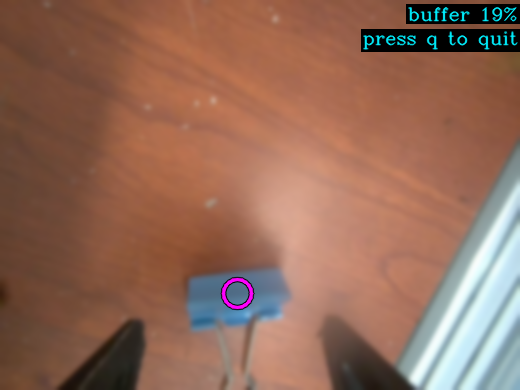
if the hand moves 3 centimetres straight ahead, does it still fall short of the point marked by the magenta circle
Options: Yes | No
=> No
